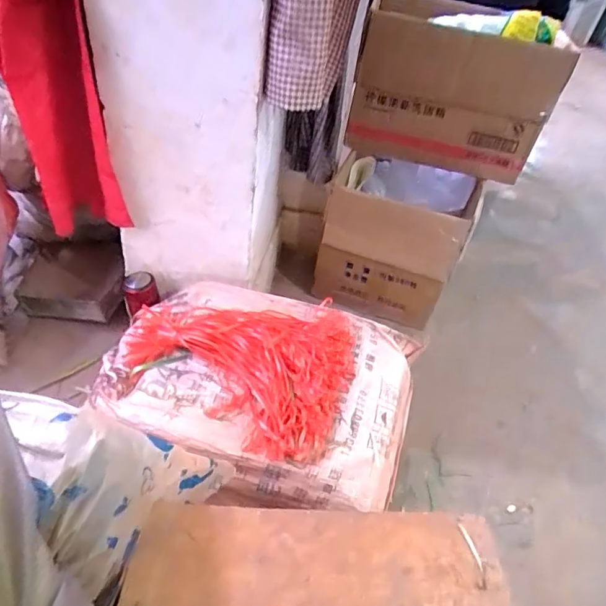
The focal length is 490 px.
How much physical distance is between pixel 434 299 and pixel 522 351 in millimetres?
272

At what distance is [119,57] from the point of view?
2.284ft

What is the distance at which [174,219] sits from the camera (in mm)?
904

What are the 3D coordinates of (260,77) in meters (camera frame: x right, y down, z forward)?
(-0.061, -0.323, 0.699)

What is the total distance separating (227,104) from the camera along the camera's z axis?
71.3cm

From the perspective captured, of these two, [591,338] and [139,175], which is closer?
[139,175]

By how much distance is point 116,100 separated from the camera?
2.430 feet

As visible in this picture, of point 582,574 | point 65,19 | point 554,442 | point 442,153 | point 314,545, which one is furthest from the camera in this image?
point 442,153

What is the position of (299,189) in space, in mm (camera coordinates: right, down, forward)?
(-8, -280, 1201)

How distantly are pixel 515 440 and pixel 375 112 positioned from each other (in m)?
0.788

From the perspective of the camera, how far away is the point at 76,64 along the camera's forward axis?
0.710 metres

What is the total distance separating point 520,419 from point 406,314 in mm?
354

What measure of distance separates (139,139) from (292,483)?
0.579 m

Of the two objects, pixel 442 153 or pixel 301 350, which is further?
pixel 442 153

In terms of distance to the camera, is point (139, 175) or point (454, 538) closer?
point (454, 538)

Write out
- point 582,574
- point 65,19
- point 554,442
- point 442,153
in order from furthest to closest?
point 442,153
point 554,442
point 582,574
point 65,19

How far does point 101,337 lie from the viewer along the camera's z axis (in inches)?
45.64

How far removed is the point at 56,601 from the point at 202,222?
0.679m

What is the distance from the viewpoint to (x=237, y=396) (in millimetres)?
765

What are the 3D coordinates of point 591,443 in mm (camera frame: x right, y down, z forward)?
(605, 296, 1025)

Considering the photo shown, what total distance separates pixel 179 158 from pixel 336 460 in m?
0.530

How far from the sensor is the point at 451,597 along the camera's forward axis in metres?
0.468

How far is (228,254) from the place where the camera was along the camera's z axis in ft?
3.097
